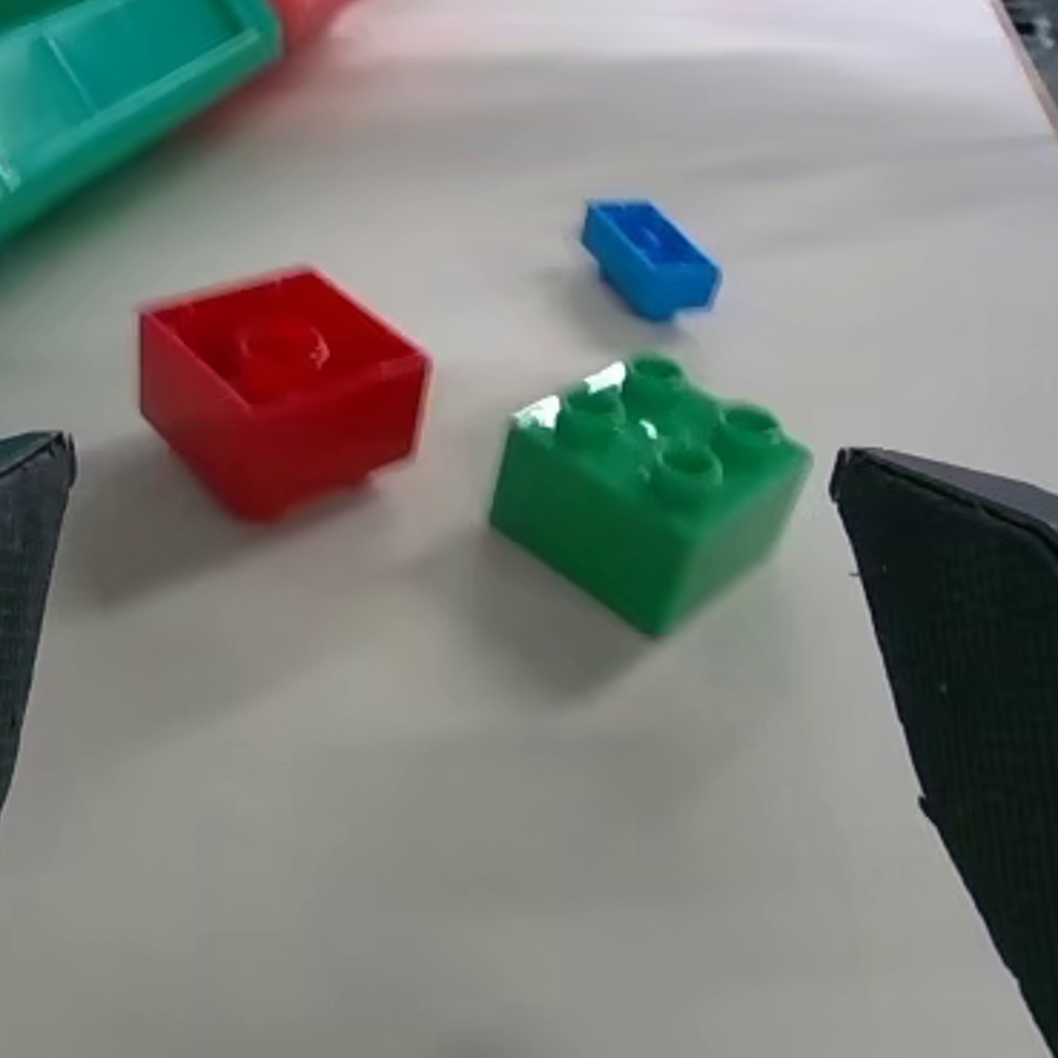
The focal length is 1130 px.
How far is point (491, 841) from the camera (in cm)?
12.9
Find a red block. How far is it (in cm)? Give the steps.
Location: (282, 388)
Endpoints: (154, 428), (425, 354)
Apparent size = sqrt((425 - 154)**2 + (428 - 354)**2) = 281 px
True size ~ 4.4 cm
Depth = focal length * true size / apparent size = 1130 * 4.4 / 281 = 17.7 cm
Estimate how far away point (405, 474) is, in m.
0.183
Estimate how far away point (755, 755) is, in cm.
14.4
